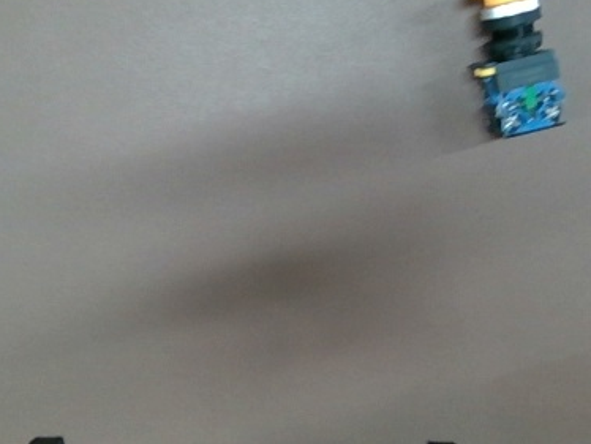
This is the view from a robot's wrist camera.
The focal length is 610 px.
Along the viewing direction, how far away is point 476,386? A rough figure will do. 38 centimetres
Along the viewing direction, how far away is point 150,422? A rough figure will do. 39 centimetres
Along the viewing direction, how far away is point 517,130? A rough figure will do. 32 centimetres
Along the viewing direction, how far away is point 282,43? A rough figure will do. 33 centimetres
